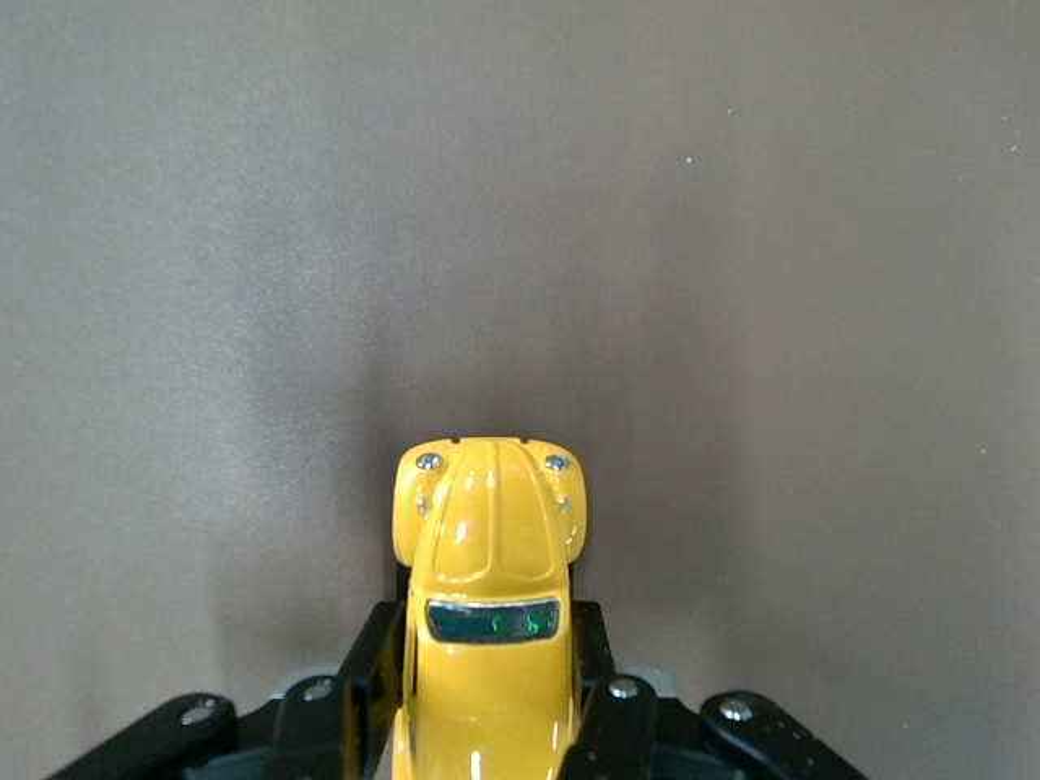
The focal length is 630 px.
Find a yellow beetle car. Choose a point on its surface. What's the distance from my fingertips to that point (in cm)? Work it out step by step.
Where the fingertips would meet: at (485, 635), depth ≈ 16.4 cm
Yellow beetle car: at (489, 511), depth ≈ 14.3 cm
Ahead = object depth - fingertip depth = 14.3 - 16.4 = -2.1 cm
Right of the fingertips ≈ 0.2 cm
Down from the fingertips ≈ -3.6 cm
Total distance = sqrt(ahead^2 + right^2 + down^2) = sqrt((-2.1)^2 + 0.2^2 + (-3.6)^2) = 4.2 cm
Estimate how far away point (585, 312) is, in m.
0.172
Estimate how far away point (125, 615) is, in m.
0.154
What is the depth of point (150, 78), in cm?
15.0
